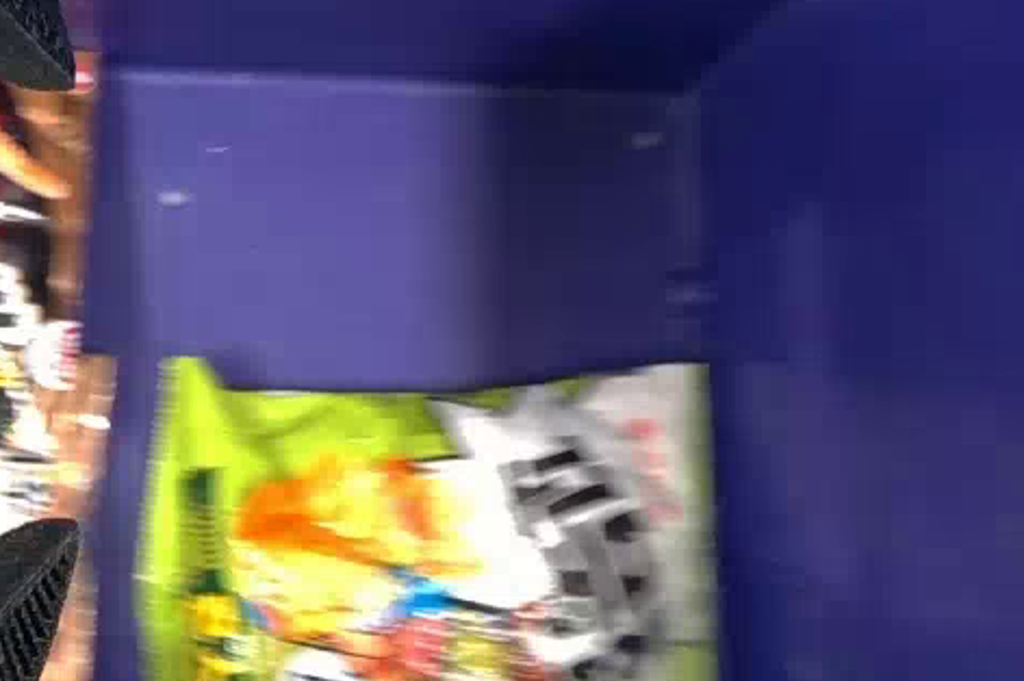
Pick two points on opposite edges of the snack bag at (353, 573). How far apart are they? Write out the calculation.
True size ~ 23.2 cm
Edge pixels: (142, 582), (710, 559)
Size in pixels = sqrt((710 - 142)**2 + (582 - 559)**2) = 568 px
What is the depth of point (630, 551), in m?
0.346
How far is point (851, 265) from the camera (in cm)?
30.5
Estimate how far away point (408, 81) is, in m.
0.402
